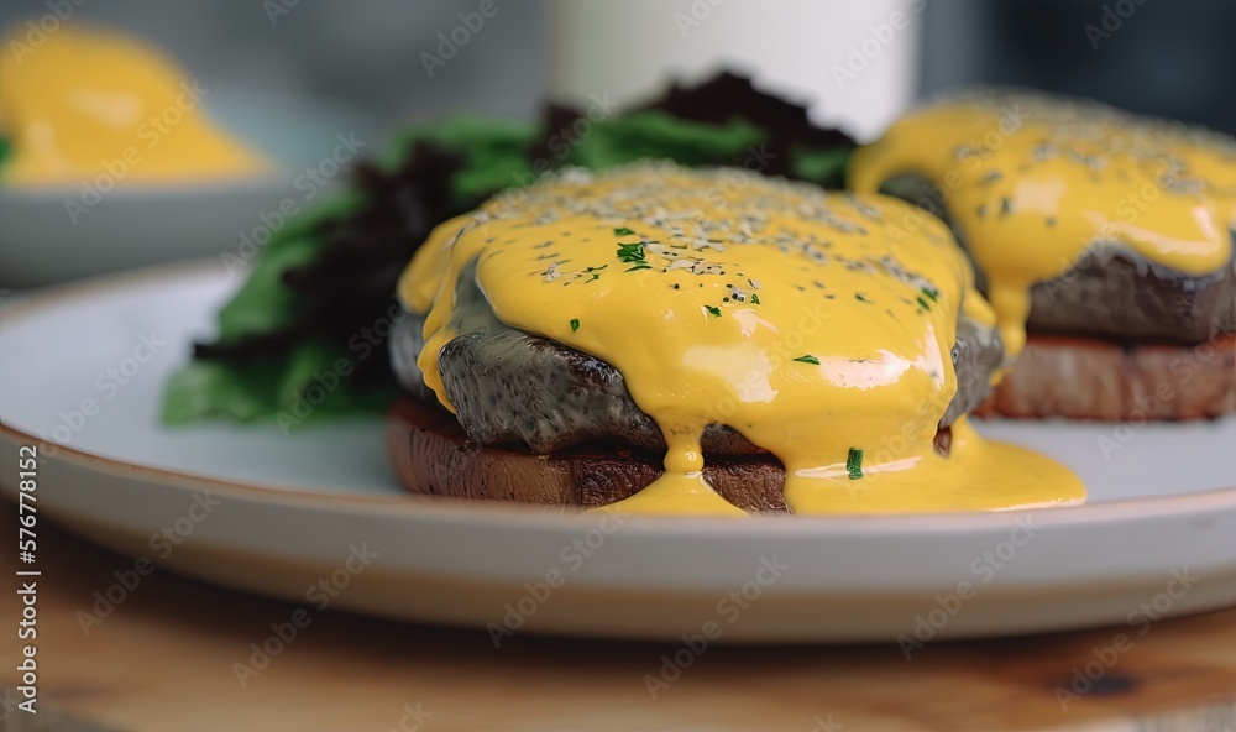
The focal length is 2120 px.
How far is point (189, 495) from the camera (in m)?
0.313
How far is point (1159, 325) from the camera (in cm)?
43.9
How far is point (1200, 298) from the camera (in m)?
0.433
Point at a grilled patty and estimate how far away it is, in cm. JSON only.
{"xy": [588, 386], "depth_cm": 34.0}
